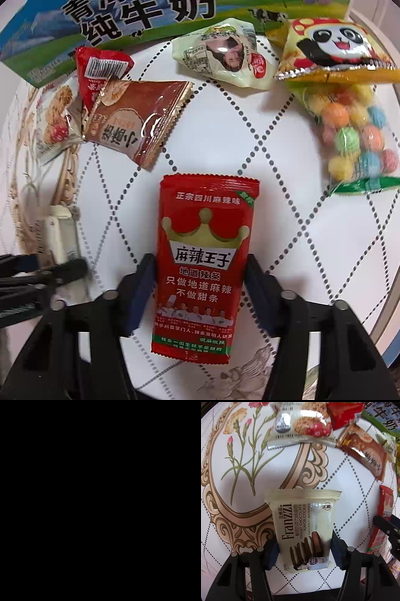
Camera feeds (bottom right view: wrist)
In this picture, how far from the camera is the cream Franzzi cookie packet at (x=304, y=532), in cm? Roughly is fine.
Maybe 9 centimetres.

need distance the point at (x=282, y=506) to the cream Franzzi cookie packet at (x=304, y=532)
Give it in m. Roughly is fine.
Roughly 0.03 metres.

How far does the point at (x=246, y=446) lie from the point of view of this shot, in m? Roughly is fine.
Around 0.10 metres.

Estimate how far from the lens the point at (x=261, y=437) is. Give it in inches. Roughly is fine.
Close to 4 inches.

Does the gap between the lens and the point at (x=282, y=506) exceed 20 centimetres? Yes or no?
No.

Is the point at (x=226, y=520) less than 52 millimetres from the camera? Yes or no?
No.

